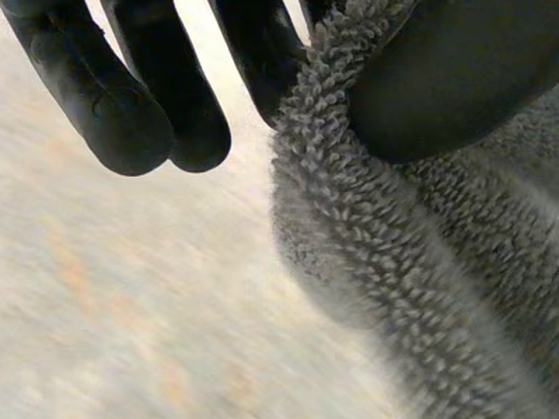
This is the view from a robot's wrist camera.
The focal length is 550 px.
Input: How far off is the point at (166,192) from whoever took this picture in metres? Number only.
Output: 0.597
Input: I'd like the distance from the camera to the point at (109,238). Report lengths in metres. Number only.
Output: 0.586
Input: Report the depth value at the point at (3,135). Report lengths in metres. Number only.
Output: 0.623
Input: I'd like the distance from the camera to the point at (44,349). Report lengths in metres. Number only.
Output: 0.562
